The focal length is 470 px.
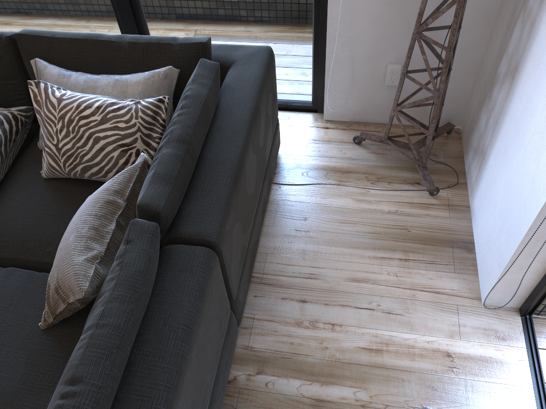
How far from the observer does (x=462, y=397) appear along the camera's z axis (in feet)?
5.14

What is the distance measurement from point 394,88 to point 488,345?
4.02 feet

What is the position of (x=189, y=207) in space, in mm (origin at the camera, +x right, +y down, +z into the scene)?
(-244, -13, 1385)

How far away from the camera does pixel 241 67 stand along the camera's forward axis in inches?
71.1

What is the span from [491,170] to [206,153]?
109 centimetres

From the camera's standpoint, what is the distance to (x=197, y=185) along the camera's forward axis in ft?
4.72

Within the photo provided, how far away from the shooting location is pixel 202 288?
1.23 m

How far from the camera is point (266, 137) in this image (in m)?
1.91

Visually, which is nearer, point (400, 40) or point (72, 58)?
point (72, 58)

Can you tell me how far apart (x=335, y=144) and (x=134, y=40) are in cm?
106

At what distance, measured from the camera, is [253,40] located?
7.47 feet

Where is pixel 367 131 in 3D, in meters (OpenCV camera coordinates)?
(0.48, -0.41, 2.40)

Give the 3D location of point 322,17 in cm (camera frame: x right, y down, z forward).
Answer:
(22, -86, 209)

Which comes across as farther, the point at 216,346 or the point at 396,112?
the point at 396,112

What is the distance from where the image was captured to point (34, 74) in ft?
5.95

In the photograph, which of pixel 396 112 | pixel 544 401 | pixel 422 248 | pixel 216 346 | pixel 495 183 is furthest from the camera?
pixel 396 112

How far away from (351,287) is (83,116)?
1158 mm

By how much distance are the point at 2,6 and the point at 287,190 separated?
5.56ft

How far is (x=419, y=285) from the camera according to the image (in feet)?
6.02

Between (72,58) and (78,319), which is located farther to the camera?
(72,58)

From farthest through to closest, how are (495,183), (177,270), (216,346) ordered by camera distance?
(495,183) > (216,346) > (177,270)

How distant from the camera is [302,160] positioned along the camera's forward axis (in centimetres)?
230

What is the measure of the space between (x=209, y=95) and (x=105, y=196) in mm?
487
